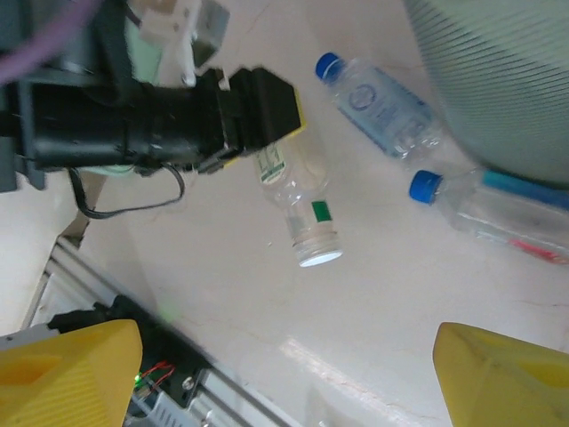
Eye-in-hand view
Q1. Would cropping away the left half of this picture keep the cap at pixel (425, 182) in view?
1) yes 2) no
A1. 1) yes

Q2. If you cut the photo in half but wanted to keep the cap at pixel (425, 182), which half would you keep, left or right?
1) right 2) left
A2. 1) right

